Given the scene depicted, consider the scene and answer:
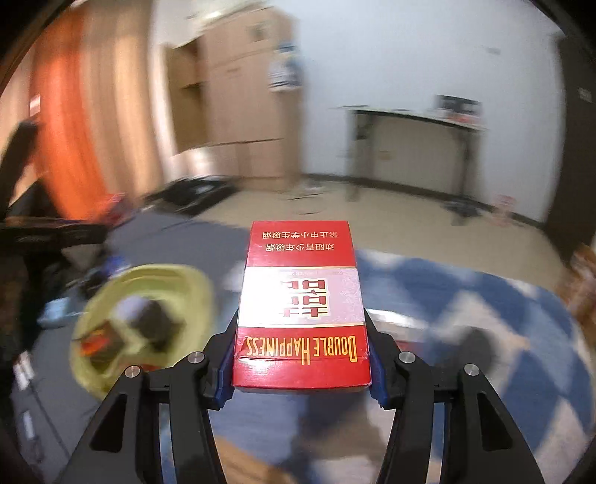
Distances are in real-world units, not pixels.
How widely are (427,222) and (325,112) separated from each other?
1.225 metres

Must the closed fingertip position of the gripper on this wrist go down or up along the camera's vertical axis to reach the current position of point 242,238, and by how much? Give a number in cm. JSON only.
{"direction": "up", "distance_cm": 8.6}

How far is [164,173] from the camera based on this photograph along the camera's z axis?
185.7cm

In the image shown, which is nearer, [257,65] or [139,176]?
[257,65]

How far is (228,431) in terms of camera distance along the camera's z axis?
203 mm

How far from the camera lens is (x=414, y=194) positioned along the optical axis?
5.714ft

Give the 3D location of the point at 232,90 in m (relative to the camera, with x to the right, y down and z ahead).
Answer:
(-0.535, -1.342, 1.409)

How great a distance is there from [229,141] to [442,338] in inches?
79.18

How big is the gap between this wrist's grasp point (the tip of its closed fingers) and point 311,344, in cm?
3.9

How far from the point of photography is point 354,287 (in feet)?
0.349

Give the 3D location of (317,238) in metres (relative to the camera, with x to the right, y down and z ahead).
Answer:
(0.009, -0.011, 0.122)

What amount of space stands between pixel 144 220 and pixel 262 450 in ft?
2.621

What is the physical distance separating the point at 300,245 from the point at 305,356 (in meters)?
0.057

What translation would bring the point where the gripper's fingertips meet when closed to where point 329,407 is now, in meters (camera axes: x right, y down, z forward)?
(0.035, 0.142, 0.102)

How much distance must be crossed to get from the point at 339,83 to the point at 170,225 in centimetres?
169.5

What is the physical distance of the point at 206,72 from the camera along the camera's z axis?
134.3 cm

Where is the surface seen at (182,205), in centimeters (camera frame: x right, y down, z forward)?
(-90.8, -41.3, 157.7)

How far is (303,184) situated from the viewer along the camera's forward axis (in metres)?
2.006

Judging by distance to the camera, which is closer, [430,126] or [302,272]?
[302,272]

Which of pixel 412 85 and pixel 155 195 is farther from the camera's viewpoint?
pixel 155 195

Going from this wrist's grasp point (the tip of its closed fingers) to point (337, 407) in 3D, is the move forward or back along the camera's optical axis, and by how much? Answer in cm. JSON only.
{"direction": "forward", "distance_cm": 10.1}

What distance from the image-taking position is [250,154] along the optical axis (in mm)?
1737

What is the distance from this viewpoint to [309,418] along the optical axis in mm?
223

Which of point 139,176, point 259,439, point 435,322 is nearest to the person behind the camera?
point 259,439

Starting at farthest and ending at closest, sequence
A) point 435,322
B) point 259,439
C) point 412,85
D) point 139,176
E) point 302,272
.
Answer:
1. point 139,176
2. point 412,85
3. point 435,322
4. point 259,439
5. point 302,272

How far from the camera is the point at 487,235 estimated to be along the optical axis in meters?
1.232

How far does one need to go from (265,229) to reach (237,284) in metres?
0.311
